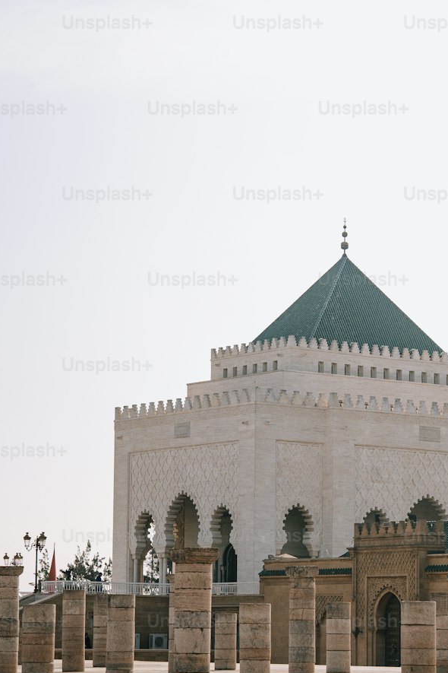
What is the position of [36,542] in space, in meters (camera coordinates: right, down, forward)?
(-4.52, 4.95, 38.30)

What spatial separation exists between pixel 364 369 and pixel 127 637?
23.3m

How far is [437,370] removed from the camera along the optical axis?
41753 mm

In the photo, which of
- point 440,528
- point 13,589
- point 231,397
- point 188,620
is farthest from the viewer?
point 231,397

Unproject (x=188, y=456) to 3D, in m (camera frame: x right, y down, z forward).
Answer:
(-0.89, 3.01, 40.08)

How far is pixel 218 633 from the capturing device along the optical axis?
2204 centimetres

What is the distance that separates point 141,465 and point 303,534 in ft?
16.1

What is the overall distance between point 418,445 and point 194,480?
564 cm

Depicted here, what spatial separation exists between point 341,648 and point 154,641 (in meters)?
14.7

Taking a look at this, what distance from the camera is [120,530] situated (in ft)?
137

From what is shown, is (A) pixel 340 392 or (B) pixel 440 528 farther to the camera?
(A) pixel 340 392

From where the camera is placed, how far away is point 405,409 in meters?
39.8

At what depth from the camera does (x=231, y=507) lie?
38408 mm

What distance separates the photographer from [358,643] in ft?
106

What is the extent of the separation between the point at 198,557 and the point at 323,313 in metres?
27.0

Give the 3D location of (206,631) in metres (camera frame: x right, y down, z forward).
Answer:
(-0.17, 2.75, 14.83)

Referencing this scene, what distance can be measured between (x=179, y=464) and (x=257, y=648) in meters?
23.4

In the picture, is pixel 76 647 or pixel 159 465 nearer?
pixel 76 647

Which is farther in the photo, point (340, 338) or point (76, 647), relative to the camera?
point (340, 338)

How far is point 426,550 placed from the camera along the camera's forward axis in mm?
31881

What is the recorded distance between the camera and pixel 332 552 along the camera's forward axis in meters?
38.1

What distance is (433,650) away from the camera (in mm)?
16106

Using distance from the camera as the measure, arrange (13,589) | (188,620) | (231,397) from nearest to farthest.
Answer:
(188,620) → (13,589) → (231,397)
